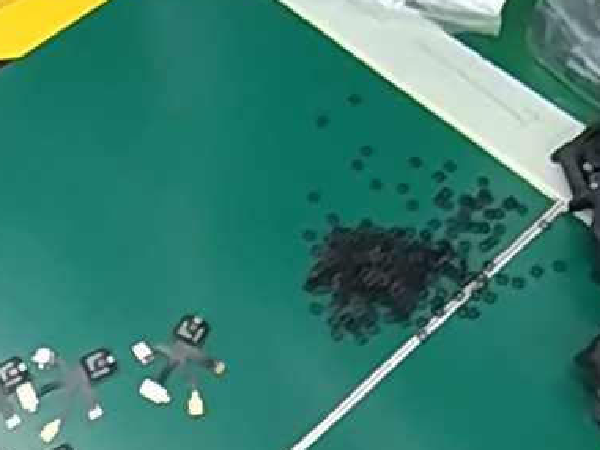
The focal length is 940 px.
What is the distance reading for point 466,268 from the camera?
0.367 metres

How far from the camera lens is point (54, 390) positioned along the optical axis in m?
0.326

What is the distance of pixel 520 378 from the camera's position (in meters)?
0.344

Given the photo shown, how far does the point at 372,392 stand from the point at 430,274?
0.175ft

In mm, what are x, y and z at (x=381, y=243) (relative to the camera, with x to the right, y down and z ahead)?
(31, 7, 361)

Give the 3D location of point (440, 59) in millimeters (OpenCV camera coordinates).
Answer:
(62, -74, 427)

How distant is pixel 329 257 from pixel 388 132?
0.069 meters

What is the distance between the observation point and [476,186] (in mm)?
389

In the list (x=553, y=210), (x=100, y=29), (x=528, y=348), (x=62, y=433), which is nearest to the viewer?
(x=62, y=433)

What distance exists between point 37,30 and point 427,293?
215mm

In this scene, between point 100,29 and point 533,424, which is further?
point 100,29

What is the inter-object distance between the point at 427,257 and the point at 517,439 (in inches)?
2.92

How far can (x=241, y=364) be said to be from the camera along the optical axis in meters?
0.336

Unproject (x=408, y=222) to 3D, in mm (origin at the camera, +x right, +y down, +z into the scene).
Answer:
(42, -1, 377)

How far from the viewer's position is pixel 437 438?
1.076 ft

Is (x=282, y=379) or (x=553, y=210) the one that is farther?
(x=553, y=210)

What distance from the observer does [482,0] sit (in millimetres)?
448

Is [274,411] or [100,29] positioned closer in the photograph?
[274,411]

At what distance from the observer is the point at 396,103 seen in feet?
1.357

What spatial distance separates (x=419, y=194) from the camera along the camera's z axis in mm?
385

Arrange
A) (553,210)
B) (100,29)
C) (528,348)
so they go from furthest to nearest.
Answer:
(100,29), (553,210), (528,348)

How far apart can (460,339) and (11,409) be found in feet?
0.537

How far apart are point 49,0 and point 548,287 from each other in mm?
256
